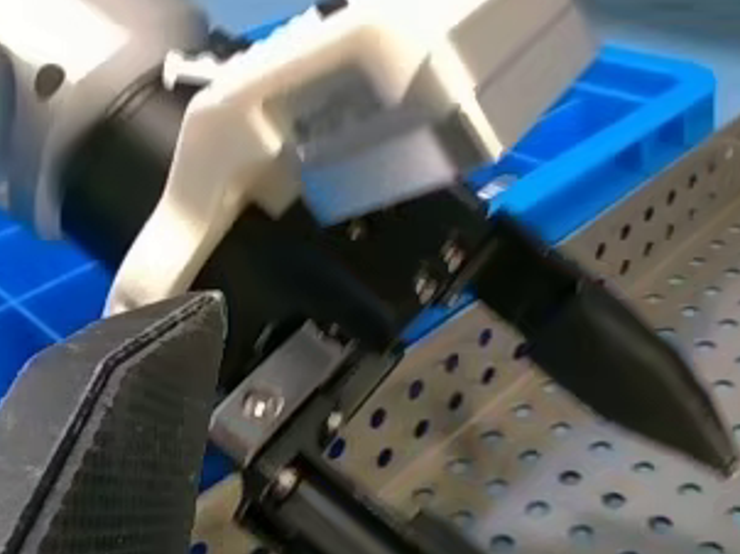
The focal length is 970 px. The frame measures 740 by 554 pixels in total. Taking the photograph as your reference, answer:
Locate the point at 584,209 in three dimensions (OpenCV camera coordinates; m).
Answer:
(0.069, -0.022, 0.312)

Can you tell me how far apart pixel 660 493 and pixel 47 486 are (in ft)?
0.719

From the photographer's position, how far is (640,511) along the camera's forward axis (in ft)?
0.828

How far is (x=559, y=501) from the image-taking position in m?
0.260

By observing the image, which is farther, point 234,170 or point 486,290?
point 486,290

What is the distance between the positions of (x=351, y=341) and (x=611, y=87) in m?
0.254

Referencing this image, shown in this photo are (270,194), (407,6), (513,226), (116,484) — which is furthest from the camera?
(513,226)

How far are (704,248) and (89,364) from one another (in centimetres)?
31.4

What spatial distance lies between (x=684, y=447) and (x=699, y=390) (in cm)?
1.4

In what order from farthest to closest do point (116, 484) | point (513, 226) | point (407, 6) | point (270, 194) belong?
point (513, 226)
point (270, 194)
point (407, 6)
point (116, 484)

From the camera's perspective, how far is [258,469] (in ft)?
0.575

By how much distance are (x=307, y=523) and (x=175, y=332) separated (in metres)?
0.098

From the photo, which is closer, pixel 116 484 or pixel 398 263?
pixel 116 484

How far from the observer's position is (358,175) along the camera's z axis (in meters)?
0.152

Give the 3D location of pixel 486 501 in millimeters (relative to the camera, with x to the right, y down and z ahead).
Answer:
(31, 61, 265)

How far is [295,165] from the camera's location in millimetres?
158

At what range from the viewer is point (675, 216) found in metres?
0.349

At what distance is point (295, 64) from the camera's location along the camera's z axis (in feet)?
0.462

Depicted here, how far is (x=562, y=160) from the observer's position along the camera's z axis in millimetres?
312

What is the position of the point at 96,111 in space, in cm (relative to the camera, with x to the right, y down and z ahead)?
(-5.3, -3.2, 18.9)

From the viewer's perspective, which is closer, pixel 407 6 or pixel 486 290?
pixel 407 6

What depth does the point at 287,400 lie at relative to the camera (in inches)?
7.04

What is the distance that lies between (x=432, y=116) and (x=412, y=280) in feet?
0.201
